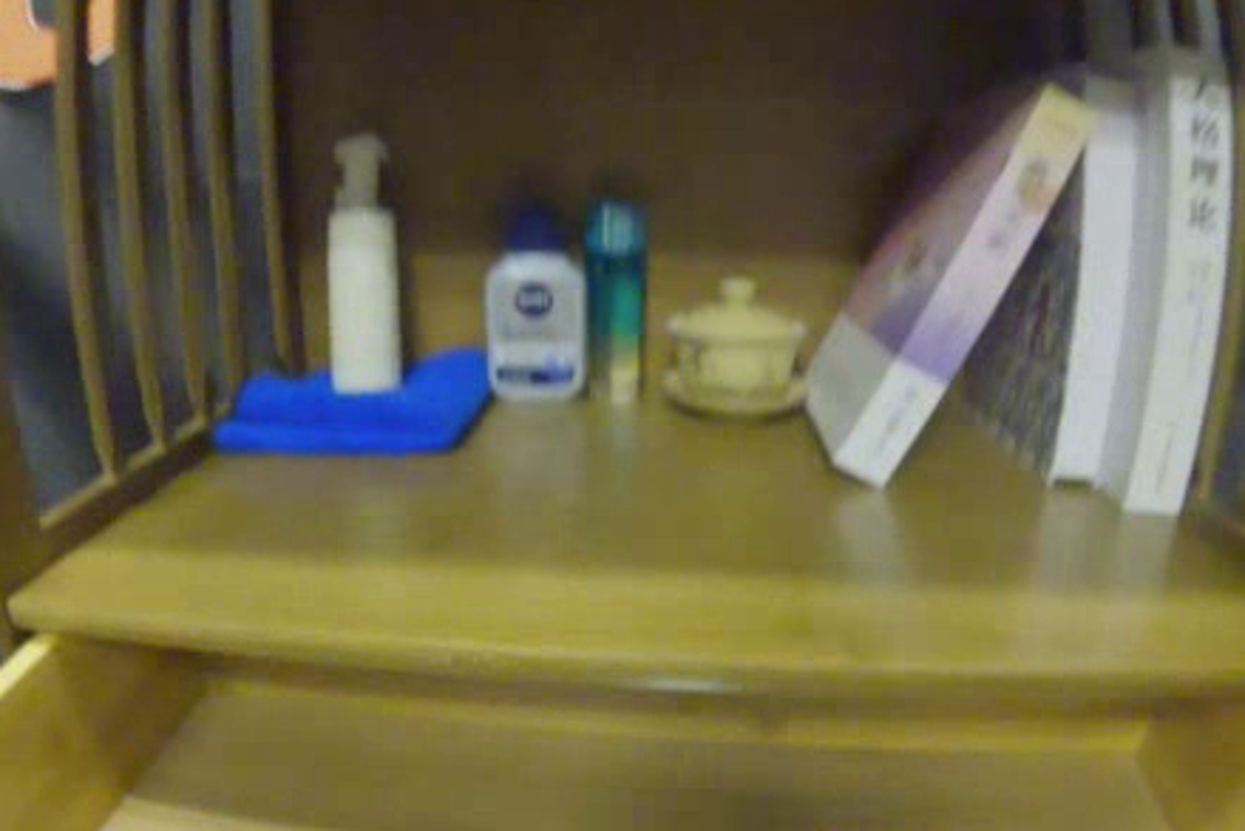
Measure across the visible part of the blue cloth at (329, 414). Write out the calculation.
Physical size ≈ 16.1 cm
Edge pixels: (215, 430), (488, 394)
Size in the image = √((488 − 215)² + (430 − 394)²) = 275 px
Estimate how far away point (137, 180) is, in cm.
37.9
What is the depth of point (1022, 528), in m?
0.366
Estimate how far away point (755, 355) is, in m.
0.494
